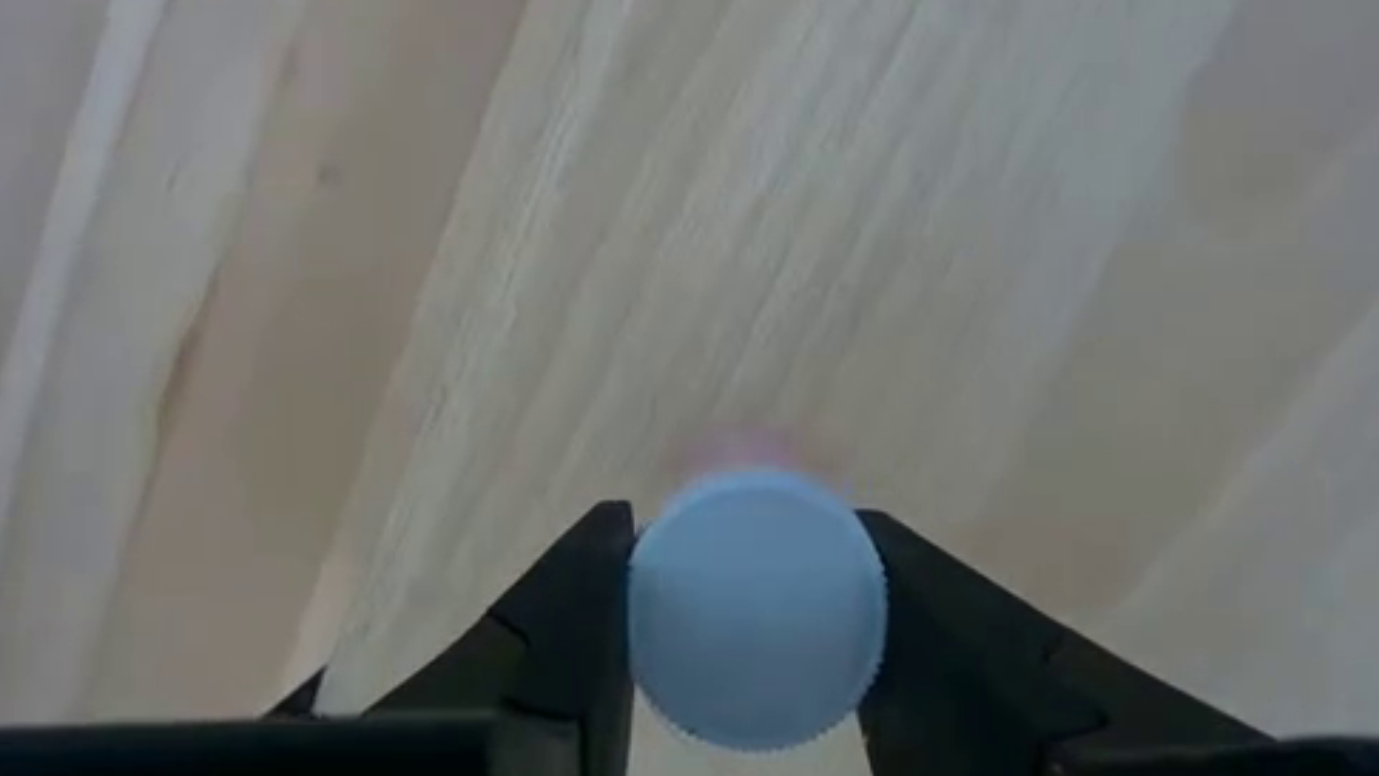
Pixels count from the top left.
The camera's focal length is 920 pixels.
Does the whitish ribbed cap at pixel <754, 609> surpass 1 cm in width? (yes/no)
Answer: yes
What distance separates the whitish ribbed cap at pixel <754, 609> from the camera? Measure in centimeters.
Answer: 9.1 cm
